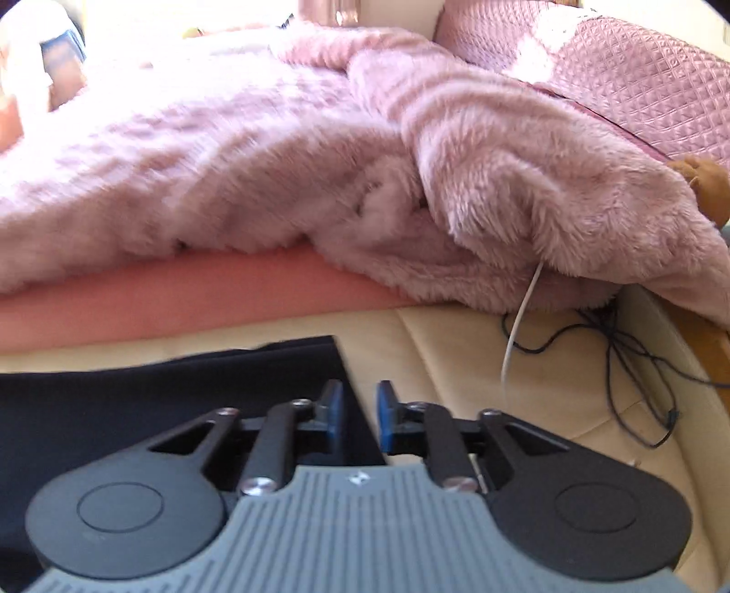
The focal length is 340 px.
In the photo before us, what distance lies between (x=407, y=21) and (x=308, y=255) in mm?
2028

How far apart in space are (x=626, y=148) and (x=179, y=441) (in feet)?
0.98

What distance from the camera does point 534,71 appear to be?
3.030ft

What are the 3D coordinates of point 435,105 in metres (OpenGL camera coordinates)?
(0.056, 0.154, -0.227)

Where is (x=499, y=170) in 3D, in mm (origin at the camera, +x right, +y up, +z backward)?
(80, 78, -175)

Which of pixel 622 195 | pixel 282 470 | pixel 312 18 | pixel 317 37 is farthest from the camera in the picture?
pixel 312 18

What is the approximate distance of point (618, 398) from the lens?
0.23m

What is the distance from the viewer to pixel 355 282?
0.972 feet

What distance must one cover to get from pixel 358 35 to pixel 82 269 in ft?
3.33

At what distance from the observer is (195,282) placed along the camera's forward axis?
0.912 feet

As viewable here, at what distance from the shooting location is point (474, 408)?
0.21 m

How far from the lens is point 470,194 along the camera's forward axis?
0.613 feet

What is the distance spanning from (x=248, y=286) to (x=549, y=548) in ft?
0.92

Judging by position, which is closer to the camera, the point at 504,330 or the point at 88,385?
the point at 88,385

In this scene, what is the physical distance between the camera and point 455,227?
0.652 feet

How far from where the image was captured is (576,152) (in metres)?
0.19

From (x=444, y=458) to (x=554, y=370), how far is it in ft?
0.76

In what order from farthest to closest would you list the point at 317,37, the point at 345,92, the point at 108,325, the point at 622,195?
the point at 317,37
the point at 345,92
the point at 108,325
the point at 622,195

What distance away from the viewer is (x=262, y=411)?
0.19 meters

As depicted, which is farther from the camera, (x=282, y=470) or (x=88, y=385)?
(x=88, y=385)

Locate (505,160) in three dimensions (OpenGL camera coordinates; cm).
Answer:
(8.4, 8.5, -17.5)

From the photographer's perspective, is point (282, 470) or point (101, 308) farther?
point (101, 308)

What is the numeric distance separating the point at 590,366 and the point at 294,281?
0.28 metres
